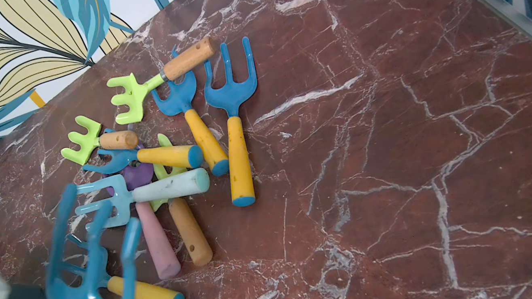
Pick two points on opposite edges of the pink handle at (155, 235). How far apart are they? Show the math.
Physical size ~ 9.9 cm
Edge pixels: (143, 202), (171, 276)
Size in the image = sqrt((171 - 143)**2 + (276 - 202)**2) = 79 px
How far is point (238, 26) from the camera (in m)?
0.412
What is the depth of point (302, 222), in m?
0.280
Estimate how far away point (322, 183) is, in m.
0.284
